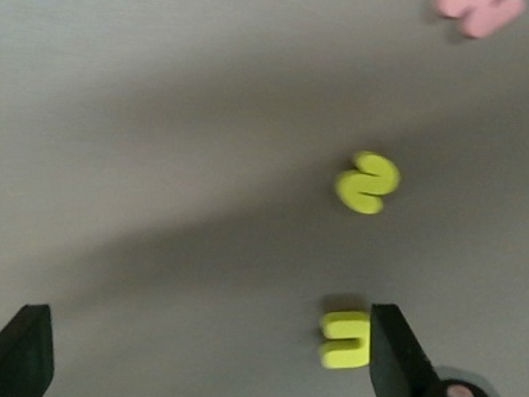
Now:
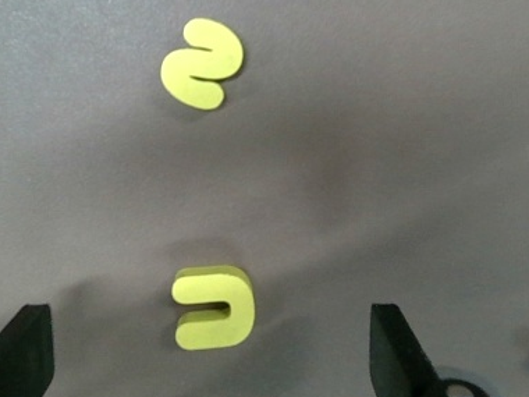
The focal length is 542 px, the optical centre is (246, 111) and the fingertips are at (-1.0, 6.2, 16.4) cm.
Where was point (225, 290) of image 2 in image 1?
[359, 331]
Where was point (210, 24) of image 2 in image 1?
[380, 159]
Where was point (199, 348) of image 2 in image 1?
[337, 367]
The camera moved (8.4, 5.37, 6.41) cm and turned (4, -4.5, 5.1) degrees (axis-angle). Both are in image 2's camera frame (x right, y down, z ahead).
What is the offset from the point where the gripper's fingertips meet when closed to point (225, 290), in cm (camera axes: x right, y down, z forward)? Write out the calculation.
Same point in image 1: (359, 331)
Lens distortion: small
Without the rotation = (359, 331) rotated by (-4, 4.5, -5.1) degrees = (431, 368)
Parallax in x = 431 - 225 = 206 px
Pixels from centre = 431 - 246 = 185 px
Depth = (focal length × move right - pixels from centre × move ahead) / parallax = (542 × 8.4 - 185 × 6.41) / 206 = (4552.8 - 1185.85) / 206 = 3366.95 / 206 = 16.3 cm
Right of the camera = (x - centre x) × depth / focal length = (225 - 246) × 16.3 / 542 = -0.6 cm
Down from the camera = (y - centre y) × depth / focal length = (290 - 111) × 16.3 / 542 = 5.4 cm
From the fingertips = (right, down, depth) - fingertips = (-0.6, 5.4, 16.3) - (-1.0, 6.2, 16.4) = (0.4, -0.8, -0.1) cm
Between the fingers? yes
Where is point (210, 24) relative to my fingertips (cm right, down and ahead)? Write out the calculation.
Same point in image 1: (380, 159)
Lens distortion: small
Without the rotation = (380, 159) rotated by (-4, 4.5, -5.1) degrees = (433, 185)
Parallax in x = 433 - 210 = 223 px
Pixels from centre = 433 - 246 = 187 px
Depth = (focal length × move right - pixels from centre × move ahead) / parallax = (542 × 8.4 - 187 × 6.41) / 223 = (4552.8 - 1198.67) / 223 = 3354.13 / 223 = 15.0 cm
Right of the camera = (x - centre x) × depth / focal length = (210 - 246) × 15.0 / 542 = -1.0 cm
Down from the camera = (y - centre y) × depth / focal length = (24 - 111) × 15.0 / 542 = -2.4 cm
From the fingertips = (right, down, depth) - fingertips = (-1.0, -2.4, 15.0) - (-1.0, 6.2, 16.4) = (0.0, -8.6, -1.4) cm
Between the fingers? no
